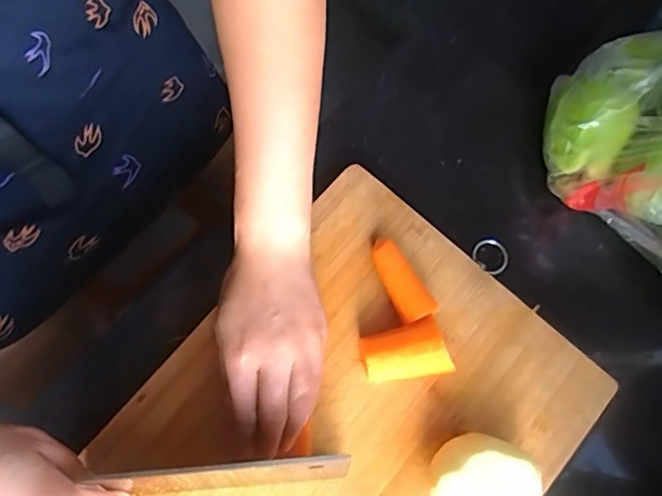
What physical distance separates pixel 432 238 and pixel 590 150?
0.452 feet

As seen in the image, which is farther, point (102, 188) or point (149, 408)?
point (102, 188)

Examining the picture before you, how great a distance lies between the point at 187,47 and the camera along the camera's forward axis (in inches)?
22.24

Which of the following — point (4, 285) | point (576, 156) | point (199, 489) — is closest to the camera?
point (199, 489)

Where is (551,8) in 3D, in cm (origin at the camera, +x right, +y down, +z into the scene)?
(33.6, -36.6, 86.1)

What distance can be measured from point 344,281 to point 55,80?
0.282 metres

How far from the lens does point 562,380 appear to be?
431 millimetres

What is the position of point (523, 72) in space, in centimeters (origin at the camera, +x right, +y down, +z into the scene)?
(33.4, -30.5, 97.8)

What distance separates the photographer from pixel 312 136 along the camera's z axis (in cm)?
36.0

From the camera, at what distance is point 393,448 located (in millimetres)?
410

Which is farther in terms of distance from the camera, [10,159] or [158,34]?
[158,34]

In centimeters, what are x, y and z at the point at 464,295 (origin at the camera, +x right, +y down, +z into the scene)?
(10.5, 3.7, 44.3)

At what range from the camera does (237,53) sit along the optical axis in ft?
1.099

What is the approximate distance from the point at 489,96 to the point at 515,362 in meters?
0.734

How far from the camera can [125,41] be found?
1.647ft

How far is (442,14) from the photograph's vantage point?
1.009m

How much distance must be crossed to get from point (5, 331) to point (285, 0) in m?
0.409

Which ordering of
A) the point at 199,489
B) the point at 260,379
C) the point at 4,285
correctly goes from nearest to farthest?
the point at 260,379 < the point at 199,489 < the point at 4,285

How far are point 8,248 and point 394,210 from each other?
0.354m

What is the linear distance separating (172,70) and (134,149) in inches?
3.54

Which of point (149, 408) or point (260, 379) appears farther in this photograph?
point (149, 408)

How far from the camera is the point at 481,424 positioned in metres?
0.421

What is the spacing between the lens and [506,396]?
426mm
